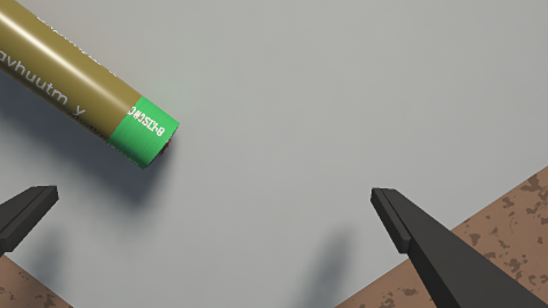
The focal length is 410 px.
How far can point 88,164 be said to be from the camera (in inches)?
5.37

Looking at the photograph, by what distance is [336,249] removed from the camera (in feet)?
0.506

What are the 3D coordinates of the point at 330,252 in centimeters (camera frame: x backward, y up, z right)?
(-15.5, -3.7, 2.1)

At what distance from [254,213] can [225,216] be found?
11mm

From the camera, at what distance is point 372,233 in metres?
0.152

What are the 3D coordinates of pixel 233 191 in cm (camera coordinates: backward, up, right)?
(-14.3, -1.3, -1.4)

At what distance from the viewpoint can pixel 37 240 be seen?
0.480 ft

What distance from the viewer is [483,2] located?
0.124 m

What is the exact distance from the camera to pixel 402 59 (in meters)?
0.129

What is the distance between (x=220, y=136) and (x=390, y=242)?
0.075 m

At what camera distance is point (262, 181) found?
142 mm

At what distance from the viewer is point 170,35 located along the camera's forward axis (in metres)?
0.122

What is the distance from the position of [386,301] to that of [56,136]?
13.7 cm

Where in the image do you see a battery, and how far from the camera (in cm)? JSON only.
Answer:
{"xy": [57, 71], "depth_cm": 10.7}
